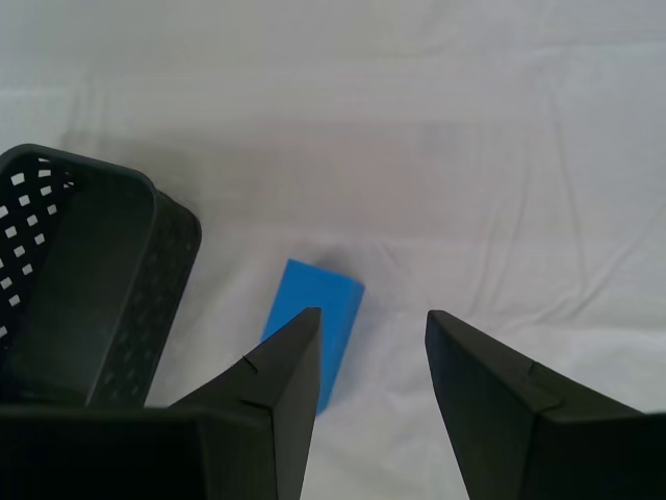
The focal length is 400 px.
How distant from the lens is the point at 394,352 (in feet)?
0.804

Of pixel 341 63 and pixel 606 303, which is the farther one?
pixel 341 63

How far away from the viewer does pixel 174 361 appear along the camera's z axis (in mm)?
275

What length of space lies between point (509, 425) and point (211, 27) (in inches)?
13.94

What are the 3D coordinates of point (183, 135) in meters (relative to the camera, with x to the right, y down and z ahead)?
(-0.120, -0.089, 0.308)

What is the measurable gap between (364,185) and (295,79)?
99mm

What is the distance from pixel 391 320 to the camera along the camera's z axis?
0.249m

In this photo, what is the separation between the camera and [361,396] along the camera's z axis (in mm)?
244

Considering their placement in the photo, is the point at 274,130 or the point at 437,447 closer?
the point at 437,447

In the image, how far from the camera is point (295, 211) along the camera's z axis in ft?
0.906

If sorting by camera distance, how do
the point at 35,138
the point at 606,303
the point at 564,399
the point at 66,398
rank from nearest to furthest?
the point at 564,399 < the point at 606,303 < the point at 66,398 < the point at 35,138

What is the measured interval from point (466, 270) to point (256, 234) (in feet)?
0.463

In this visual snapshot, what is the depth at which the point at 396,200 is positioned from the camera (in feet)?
0.858

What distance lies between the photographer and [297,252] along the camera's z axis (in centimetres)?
27.0

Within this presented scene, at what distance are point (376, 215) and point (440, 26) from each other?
140mm

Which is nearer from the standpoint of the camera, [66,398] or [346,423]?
[346,423]

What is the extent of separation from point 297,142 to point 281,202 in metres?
0.045

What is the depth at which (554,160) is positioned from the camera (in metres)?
0.244

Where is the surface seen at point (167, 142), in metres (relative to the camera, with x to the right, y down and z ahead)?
(-0.134, -0.085, 0.310)

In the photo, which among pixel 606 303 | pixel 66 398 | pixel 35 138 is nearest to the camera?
pixel 606 303

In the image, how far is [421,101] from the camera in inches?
10.60

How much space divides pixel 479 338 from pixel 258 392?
0.157ft

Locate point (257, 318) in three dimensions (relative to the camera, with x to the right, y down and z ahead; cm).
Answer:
(-5.5, 4.4, 26.8)
